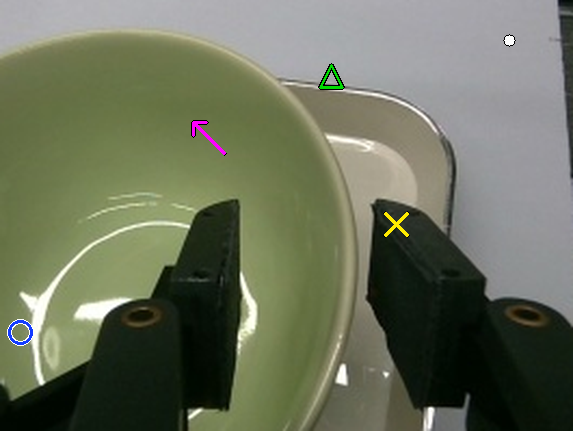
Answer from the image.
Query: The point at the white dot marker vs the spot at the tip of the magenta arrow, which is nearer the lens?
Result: The spot at the tip of the magenta arrow.
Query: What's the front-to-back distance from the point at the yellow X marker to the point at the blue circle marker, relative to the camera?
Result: 1.5 inches.
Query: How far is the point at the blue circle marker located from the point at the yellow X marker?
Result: 4.2 inches.
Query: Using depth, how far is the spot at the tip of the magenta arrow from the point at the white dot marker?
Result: 5.6 inches.
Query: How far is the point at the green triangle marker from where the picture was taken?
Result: 7.6 inches.
